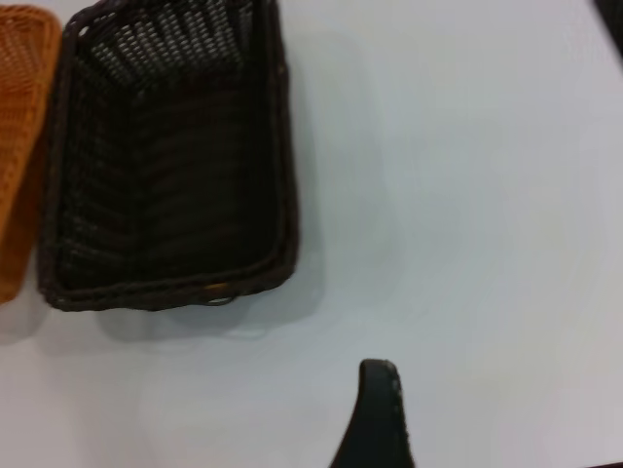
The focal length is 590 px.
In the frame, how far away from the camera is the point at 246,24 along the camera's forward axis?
57.3cm

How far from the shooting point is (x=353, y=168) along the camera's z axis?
54.9 cm

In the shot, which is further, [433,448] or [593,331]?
[593,331]

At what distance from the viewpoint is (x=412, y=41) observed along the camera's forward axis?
60.0 cm

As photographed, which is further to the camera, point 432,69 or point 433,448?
point 432,69

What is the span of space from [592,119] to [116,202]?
0.438m

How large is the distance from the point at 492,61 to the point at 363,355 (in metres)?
0.313

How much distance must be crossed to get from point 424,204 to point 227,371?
0.223 m

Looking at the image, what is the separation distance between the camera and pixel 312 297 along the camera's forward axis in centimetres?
50.3

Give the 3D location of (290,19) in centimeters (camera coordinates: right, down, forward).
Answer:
(-1.7, -23.3, 63.3)

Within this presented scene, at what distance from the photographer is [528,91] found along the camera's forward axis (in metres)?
0.559

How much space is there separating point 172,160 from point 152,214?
6.0 cm

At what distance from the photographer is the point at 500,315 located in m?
0.475

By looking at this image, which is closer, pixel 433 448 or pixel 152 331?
pixel 433 448

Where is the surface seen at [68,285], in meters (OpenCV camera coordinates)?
(-0.182, 0.035, 0.456)

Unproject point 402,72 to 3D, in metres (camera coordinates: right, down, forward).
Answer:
(0.095, -0.164, 0.586)

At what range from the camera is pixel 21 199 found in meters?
0.518

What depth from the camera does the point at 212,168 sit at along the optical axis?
57.3 centimetres

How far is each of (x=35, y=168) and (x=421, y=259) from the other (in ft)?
1.140

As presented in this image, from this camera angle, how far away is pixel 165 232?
550 millimetres

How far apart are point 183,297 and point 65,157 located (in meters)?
0.174
